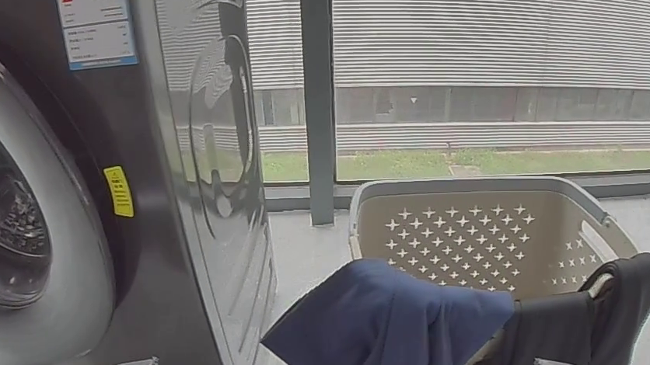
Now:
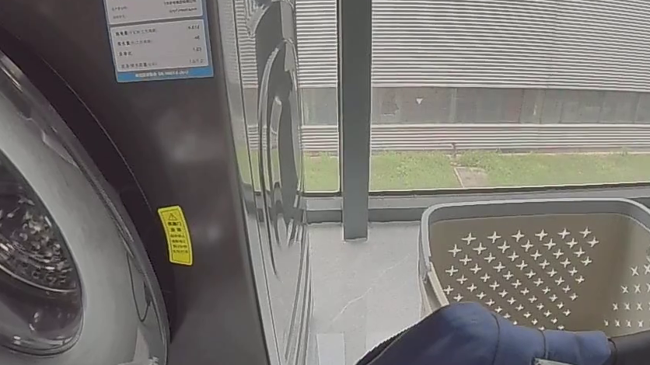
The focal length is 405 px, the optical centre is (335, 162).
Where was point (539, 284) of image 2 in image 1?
[480, 259]
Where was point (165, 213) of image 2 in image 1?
[109, 172]
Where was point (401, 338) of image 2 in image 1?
[318, 290]
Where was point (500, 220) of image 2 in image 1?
[433, 197]
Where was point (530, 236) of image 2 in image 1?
[465, 212]
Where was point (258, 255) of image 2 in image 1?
[187, 211]
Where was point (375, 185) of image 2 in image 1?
[347, 176]
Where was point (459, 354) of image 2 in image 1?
[363, 302]
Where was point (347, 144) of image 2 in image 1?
[313, 136]
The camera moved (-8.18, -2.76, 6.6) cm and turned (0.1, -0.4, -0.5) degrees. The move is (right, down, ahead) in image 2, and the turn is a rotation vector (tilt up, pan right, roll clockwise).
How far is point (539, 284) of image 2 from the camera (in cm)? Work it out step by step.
Match in image 1: (480, 259)
Lens distortion: too large to triangulate
Estimated depth ≈ 62.2 cm
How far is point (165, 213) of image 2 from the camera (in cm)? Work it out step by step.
Match in image 1: (109, 172)
Lens distortion: too large to triangulate
Estimated depth ≈ 28.2 cm
